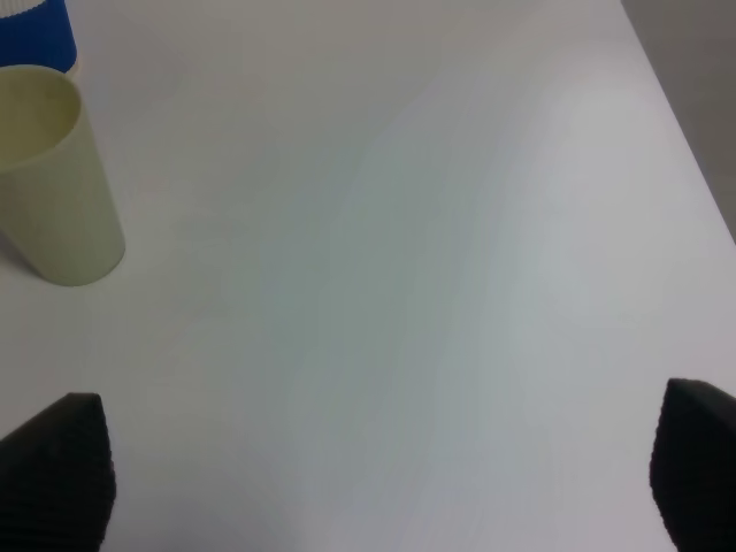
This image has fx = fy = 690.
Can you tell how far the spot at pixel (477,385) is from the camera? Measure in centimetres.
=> I'd say 36.6 centimetres.
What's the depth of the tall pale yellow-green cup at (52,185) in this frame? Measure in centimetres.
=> About 32.7 centimetres from the camera.
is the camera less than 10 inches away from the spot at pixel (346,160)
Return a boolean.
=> false
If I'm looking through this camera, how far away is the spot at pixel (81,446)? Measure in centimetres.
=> About 10.5 centimetres from the camera.
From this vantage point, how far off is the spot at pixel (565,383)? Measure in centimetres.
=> Looks like 36.9 centimetres.
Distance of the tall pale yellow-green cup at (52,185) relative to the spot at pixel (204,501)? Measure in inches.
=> About 6.4 inches.
